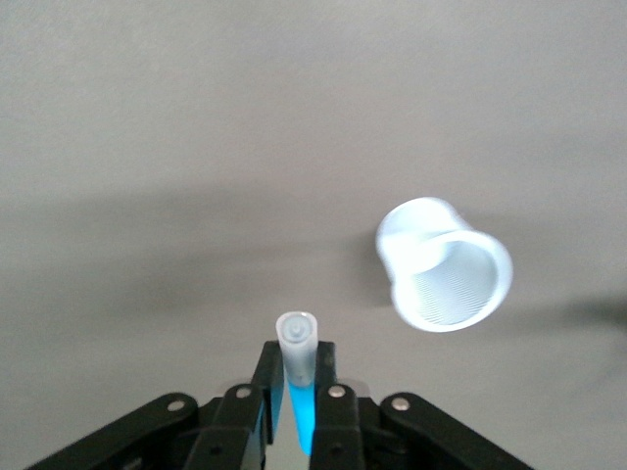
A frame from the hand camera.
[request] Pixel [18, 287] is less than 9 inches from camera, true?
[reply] No
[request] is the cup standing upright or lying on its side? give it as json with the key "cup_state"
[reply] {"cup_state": "lying on its side"}
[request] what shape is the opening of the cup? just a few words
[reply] round, like a circle
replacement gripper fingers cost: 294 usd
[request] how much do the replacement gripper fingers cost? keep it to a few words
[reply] 294 usd
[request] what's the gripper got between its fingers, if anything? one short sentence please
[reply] it's holding a white and blue marker.
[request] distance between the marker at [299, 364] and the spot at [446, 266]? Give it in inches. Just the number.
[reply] 10.8
